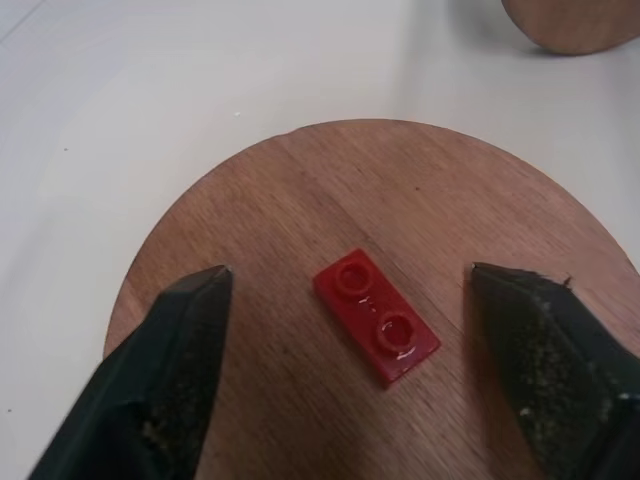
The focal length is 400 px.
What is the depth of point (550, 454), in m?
0.07
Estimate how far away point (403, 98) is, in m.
0.15
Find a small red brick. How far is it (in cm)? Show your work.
Pixel: (376, 316)
Edges: (336, 261), (414, 366)
Size in pixels = √((414 - 336)² + (366 - 261)²) = 131 px
Actual size ≈ 3.2 cm
Depth = focal length · actual size / size in pixels = 400 · 3.2 / 131 = 9.8 cm
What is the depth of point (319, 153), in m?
0.13
